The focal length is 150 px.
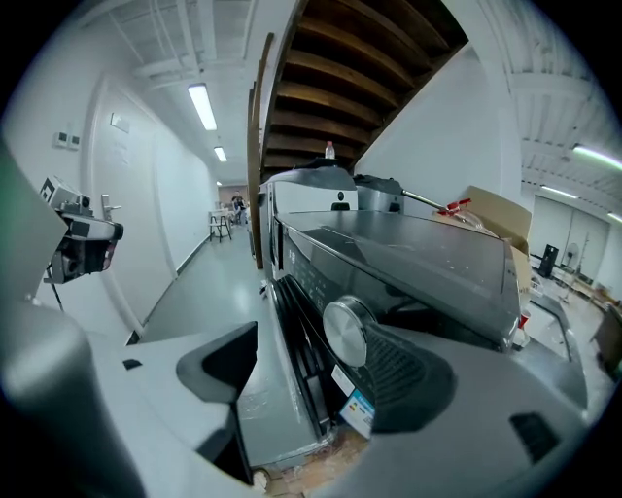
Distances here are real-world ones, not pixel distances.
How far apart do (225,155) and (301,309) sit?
4576 mm

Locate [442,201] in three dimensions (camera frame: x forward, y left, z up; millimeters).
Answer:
(1018, -1181, 448)

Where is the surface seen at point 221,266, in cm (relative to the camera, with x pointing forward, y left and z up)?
(201.9, 136.4, -21.7)

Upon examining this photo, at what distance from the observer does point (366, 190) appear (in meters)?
1.095

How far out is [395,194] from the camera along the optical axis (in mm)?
1097

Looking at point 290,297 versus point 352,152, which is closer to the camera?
point 290,297

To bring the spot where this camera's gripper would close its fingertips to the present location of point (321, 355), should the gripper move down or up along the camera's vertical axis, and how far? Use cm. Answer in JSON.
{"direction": "down", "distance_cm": 11.4}

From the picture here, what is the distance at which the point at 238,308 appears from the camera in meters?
1.206

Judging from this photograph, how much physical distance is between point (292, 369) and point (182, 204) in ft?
9.716

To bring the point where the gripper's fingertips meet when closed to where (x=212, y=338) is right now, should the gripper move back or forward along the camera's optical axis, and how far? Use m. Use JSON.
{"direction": "back", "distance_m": 0.051}

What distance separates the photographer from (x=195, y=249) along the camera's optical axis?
2.449 meters

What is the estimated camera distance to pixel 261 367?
2.385 ft

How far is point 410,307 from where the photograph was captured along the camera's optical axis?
0.087 m

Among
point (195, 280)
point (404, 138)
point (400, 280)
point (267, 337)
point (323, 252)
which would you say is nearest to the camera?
point (400, 280)

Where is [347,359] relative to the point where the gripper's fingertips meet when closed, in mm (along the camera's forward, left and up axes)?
(9, -41, -46)

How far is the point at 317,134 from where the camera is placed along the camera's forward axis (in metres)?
1.295

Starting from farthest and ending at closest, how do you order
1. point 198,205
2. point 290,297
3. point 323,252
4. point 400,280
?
point 198,205 → point 290,297 → point 323,252 → point 400,280

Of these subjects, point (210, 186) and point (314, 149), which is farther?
point (210, 186)

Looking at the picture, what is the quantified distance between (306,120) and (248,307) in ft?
5.998

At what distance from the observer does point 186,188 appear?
2.083 m

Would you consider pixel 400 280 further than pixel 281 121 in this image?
No

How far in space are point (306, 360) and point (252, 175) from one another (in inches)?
70.69

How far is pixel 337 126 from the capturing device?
1.233 metres

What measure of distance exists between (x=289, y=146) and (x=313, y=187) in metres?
0.993

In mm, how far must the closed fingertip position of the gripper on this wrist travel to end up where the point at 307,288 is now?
108

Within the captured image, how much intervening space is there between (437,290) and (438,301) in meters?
0.017

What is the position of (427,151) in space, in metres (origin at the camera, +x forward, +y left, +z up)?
(0.985, -1.072, 0.928)
